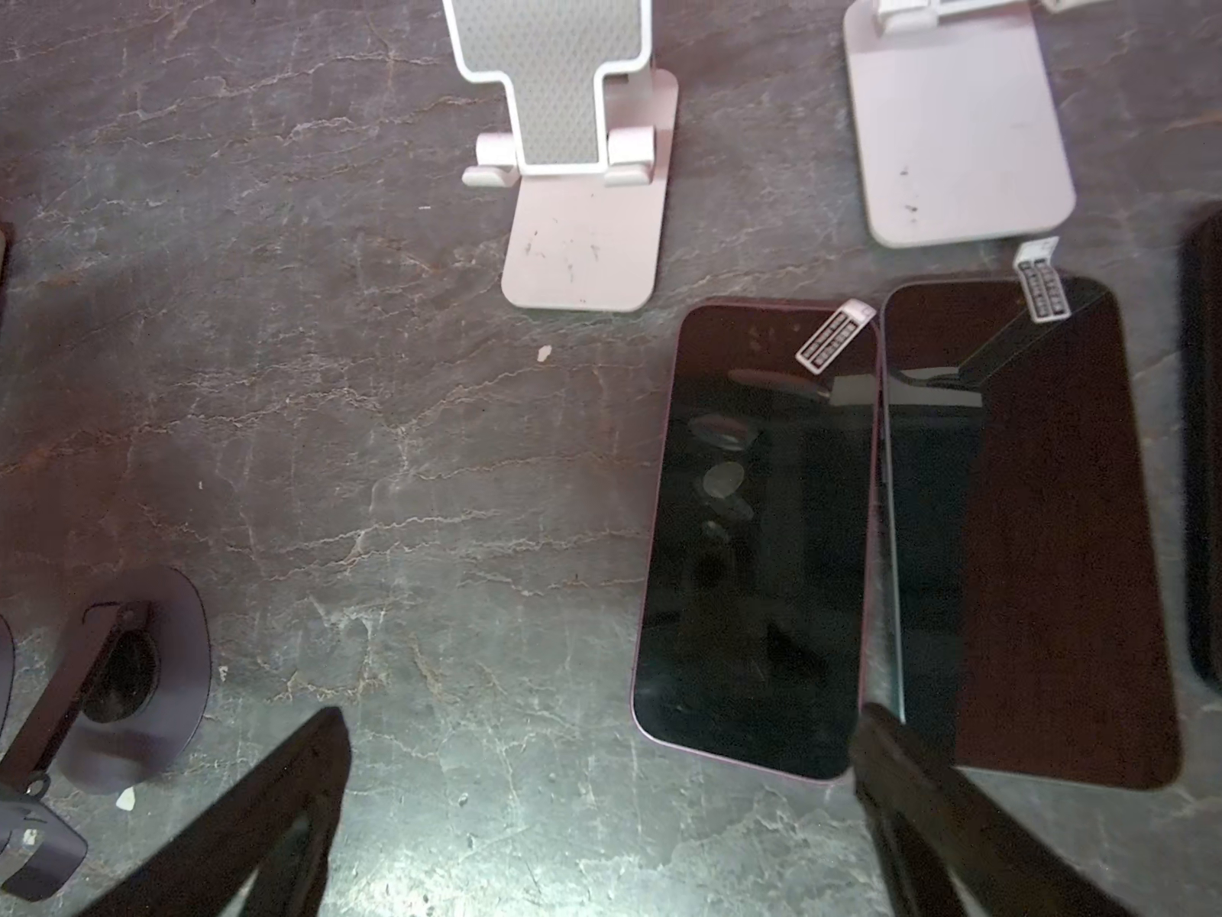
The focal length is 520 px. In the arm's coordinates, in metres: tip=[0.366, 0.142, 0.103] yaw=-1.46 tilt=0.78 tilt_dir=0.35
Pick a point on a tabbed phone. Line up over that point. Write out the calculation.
Tabbed phone: pixel (1035, 539)
Going straight down, the gripper lands at: (651, 687)
Offset right in the picture ~ 0.119 m
Offset up in the picture ~ 0.043 m
Picture right, in the arm's axes = (cos(yaw), sin(yaw)) = (cos(-1.46), sin(-1.46)) = (0.111, -0.994)
Picture up, in the arm's axes = (-sin(yaw), cos(yaw)) = (0.994, 0.111)
Move = offset right * picture right + offset up * picture up = 0.119 * (0.111, -0.994) + 0.043 * (0.994, 0.111) = (0.056, -0.114) m
Goal = tip + move = (0.366, 0.142) + (0.056, -0.114) = (0.422, 0.028) m
Length of the move = sqrt(0.056**2 + (-0.114)**2) = 0.127 m
Already lined up (within 0.02 m)? 0.127 >= 0.02, so no
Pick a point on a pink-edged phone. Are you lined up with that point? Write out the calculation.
Pink-edged phone: pixel (756, 539)
Going straight down, the gripper lands at: (651, 687)
Offset right in the picture ~ 0.037 m
Offset up in the picture ~ 0.044 m
Picture right, in the arm's axes = (cos(yaw), sin(yaw)) = (cos(-1.46), sin(-1.46)) = (0.111, -0.994)
Picture up, in the arm's axes = (-sin(yaw), cos(yaw)) = (0.994, 0.111)
Move = offset right * picture right + offset up * picture up = 0.037 * (0.111, -0.994) + 0.044 * (0.994, 0.111) = (0.048, -0.032) m
Goal = tip + move = (0.366, 0.142) + (0.048, -0.032) = (0.414, 0.110) m
Length of the move = sqrt(0.048**2 + (-0.032)**2) = 0.058 m
Lined up (within 0.02 m)? 0.058 >= 0.02, so no
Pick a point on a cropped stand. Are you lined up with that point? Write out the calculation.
Cropped stand: pixel (955, 134)
Going straight down, the gripper lands at: (651, 687)
Offset right in the picture ~ 0.120 m
Offset up in the picture ~ 0.185 m
Picture right, in the arm's axes = (cos(yaw), sin(yaw)) = (cos(-1.46), sin(-1.46)) = (0.111, -0.994)
Picture up, in the arm's axes = (-sin(yaw), cos(yaw)) = (0.994, 0.111)
Move = offset right * picture right + offset up * picture up = 0.120 * (0.111, -0.994) + 0.185 * (0.994, 0.111) = (0.197, -0.099) m
Goal = tip + move = (0.366, 0.142) + (0.197, -0.099) = (0.563, 0.043) m
Length of the move = sqrt(0.197**2 + (-0.099)**2) = 0.220 m
Lined up (within 0.02 m)? 0.220 >= 0.02, so no
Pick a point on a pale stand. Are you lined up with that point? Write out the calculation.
Pale stand: pixel (583, 207)
Going straight down, the gripper lands at: (651, 687)
Offset right in the picture ~ -0.024 m
Offset up in the picture ~ 0.179 m
Picture right, in the arm's axes = (cos(yaw), sin(yaw)) = (cos(-1.46), sin(-1.46)) = (0.111, -0.994)
Picture up, in the arm's axes = (-sin(yaw), cos(yaw)) = (0.994, 0.111)
Move = offset right * picture right + offset up * picture up = -0.024 * (0.111, -0.994) + 0.179 * (0.994, 0.111) = (0.175, 0.044) m
Goal = tip + move = (0.366, 0.142) + (0.175, 0.044) = (0.541, 0.186) m
Length of the move = sqrt(0.175**2 + 0.044**2) = 0.180 m
Lined up (within 0.02 m)? 0.180 >= 0.02, so no
